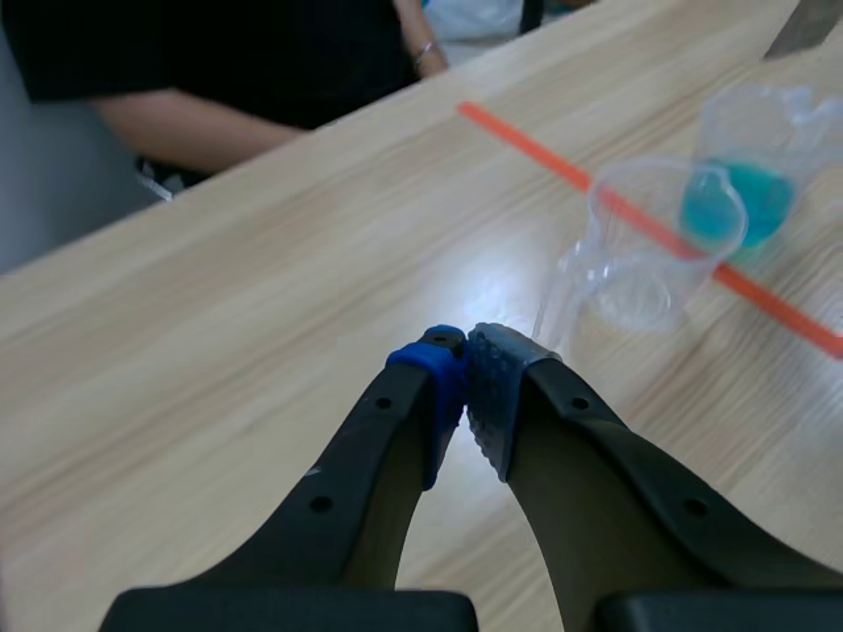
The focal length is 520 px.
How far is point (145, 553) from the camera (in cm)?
29.6
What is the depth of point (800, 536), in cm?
28.6
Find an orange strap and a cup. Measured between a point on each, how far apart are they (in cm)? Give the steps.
Orange strap: at (806, 328), depth ≈ 36.3 cm
Cup: at (765, 132), depth ≈ 40.1 cm
Difference across the image ≈ 15.4 cm
Depth difference = 40.1 - 36.3 = 3.8 cm
Total distance = √(difference across the image² + depth difference²) = √(15.4² + 3.8²) = 15.9 cm
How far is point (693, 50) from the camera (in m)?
0.588
